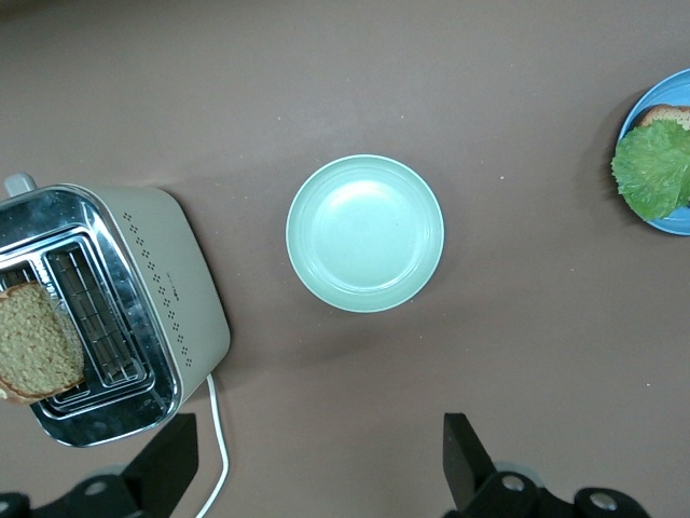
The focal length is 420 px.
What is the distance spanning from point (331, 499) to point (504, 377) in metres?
0.310

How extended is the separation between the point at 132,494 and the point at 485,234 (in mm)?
507

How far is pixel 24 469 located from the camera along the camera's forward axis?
623 millimetres

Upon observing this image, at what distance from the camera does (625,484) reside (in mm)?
595

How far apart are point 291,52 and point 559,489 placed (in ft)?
2.310

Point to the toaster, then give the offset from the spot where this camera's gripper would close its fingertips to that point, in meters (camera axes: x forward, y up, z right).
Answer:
(173, 281), offset (0.281, 0.044, -0.177)

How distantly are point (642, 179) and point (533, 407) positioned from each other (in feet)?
1.072

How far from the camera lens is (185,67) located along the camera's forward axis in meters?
0.523

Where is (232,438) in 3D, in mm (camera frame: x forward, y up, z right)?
(604, -254, -169)

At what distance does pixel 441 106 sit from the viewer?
0.522 m

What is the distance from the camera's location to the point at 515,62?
510 mm

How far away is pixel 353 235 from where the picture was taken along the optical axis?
545 millimetres

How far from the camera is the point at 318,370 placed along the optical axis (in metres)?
0.583

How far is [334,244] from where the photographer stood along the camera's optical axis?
548mm

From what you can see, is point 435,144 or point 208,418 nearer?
point 435,144

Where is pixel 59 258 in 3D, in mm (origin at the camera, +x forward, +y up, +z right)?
(390, 5, -272)

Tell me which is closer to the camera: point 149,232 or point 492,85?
point 149,232
